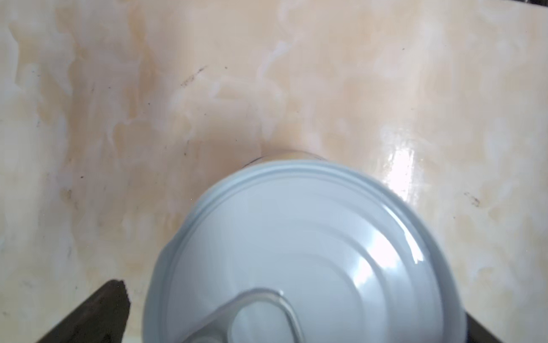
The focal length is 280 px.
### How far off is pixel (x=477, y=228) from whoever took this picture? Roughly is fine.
5 inches

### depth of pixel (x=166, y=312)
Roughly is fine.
3 inches

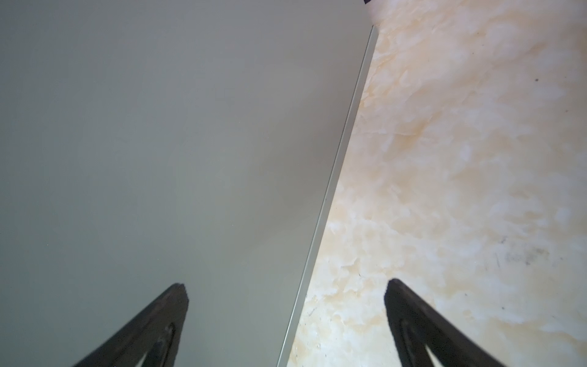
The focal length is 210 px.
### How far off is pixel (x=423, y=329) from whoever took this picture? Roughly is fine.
3 inches

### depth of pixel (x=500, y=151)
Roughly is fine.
8 inches

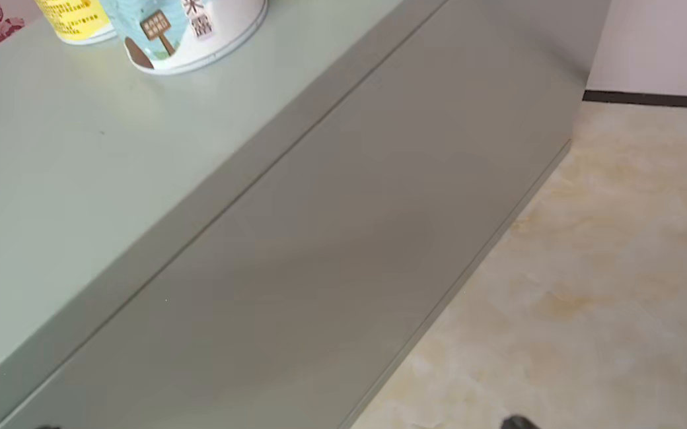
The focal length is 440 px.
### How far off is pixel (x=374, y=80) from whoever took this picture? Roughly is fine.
8 inches

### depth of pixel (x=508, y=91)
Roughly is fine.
13 inches

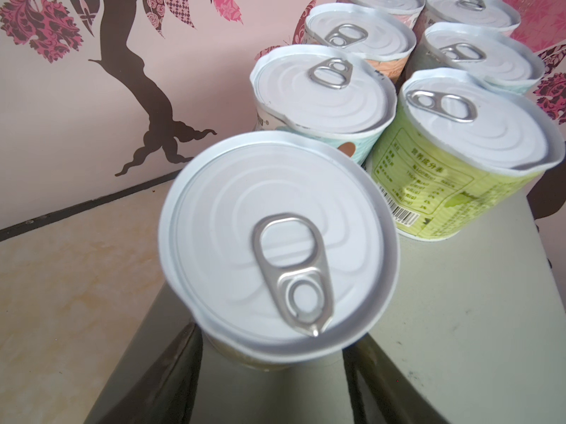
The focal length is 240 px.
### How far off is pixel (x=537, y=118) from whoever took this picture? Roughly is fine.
5 inches

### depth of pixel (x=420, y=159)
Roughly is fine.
5 inches

